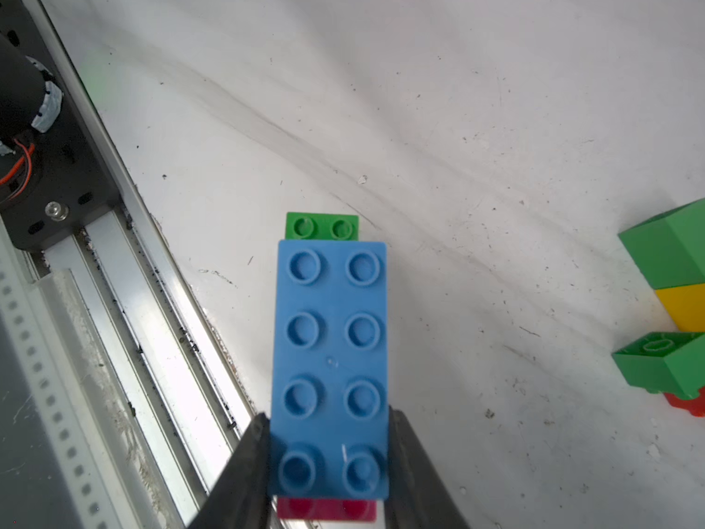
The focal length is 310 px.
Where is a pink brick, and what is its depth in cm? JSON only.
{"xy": [328, 510], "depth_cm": 8.4}
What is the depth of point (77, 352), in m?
0.195
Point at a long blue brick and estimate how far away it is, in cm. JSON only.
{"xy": [331, 360], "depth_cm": 8.6}
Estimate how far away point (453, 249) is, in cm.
21.1
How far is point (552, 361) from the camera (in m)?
0.195
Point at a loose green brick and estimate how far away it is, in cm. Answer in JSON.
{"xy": [321, 226], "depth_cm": 13.2}
